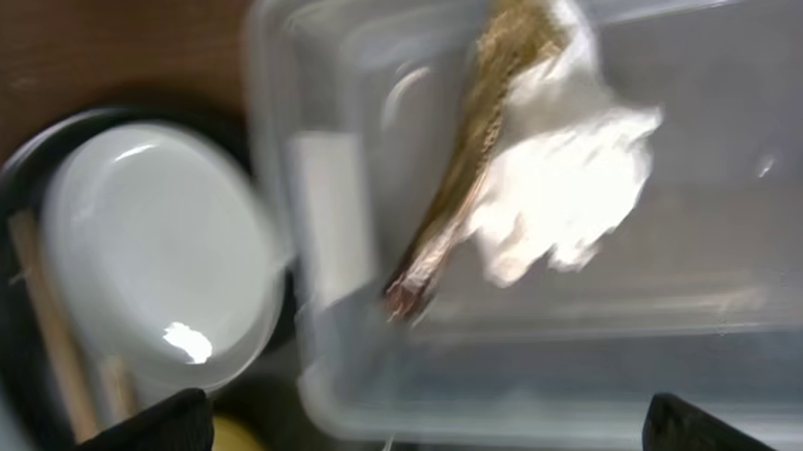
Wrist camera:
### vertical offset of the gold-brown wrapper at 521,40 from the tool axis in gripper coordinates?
up by 7.1 centimeters

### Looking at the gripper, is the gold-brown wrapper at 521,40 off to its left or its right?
right

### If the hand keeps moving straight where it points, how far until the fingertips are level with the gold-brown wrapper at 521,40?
about 15.1 centimeters

